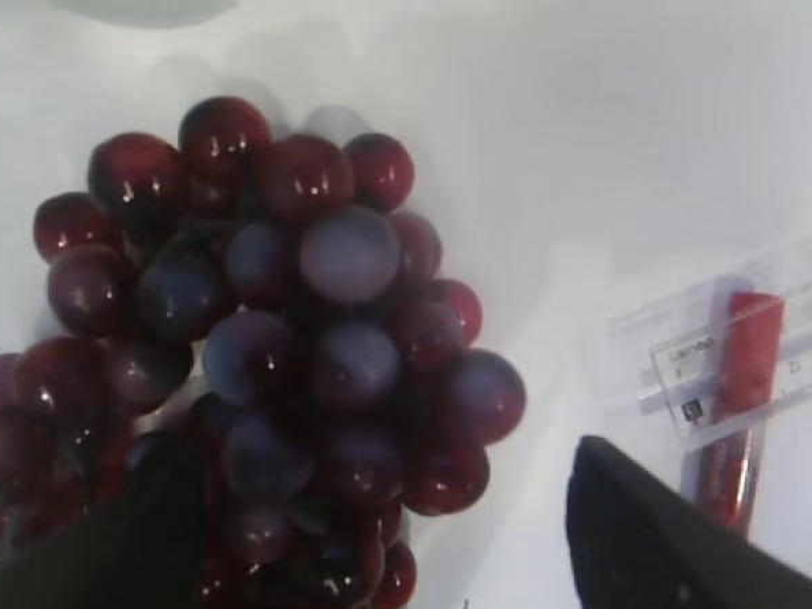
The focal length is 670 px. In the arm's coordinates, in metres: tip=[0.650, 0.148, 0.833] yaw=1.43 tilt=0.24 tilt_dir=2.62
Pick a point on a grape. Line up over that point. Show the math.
Grape: pixel (349, 259)
Spot straight below the gripper: (383, 470)
Gap right in the image: about -0.007 m
Gap up in the image: about 0.039 m
Image right, in the arm's axes = (cos(yaw), sin(yaw)) = (cos(1.43), sin(1.43)) = (0.140, 0.990)
Image up, in the arm's axes = (-sin(yaw), cos(yaw)) = (-0.990, 0.140)
Move = gap right * image right + gap up * image up = -0.007 * (0.140, 0.990) + 0.039 * (-0.990, 0.140) = (-0.040, -0.001) m
New position = tip + move = (0.650, 0.148) + (-0.040, -0.001) = (0.610, 0.147) m
Length of the move = sqrt((-0.040)^2 + (-0.001)^2) = 0.040 m
Lined up already (within 0.02 m)? 0.040 >= 0.02, so no
